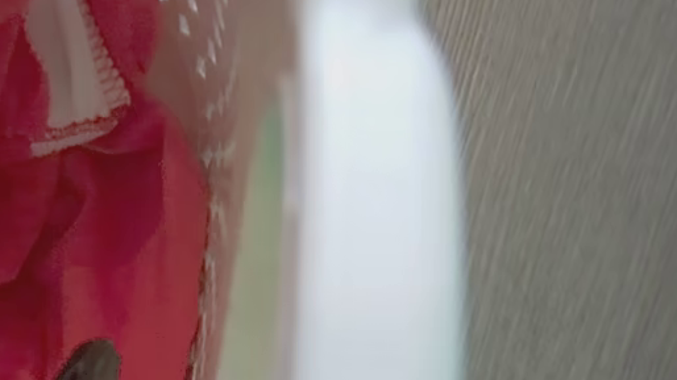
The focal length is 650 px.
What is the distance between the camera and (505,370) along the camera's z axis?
20.5 centimetres

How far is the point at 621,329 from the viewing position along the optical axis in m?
0.208

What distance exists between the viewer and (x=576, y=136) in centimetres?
20.2

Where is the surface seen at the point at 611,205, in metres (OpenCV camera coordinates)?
(0.079, 0.005, 0.205)

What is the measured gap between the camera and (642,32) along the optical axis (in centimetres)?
20.3

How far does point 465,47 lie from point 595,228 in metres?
0.066

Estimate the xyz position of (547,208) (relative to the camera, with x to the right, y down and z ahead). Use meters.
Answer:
(0.060, 0.006, 0.203)

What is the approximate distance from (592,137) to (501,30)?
0.041 metres

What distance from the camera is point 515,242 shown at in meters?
0.203

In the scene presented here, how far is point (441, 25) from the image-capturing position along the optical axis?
0.650 ft

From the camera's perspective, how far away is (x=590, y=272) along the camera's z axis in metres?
0.206

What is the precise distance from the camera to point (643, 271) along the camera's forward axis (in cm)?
20.7

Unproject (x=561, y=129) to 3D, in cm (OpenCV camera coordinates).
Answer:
(6.3, -1.7, 20.2)

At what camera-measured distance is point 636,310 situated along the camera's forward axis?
208 mm
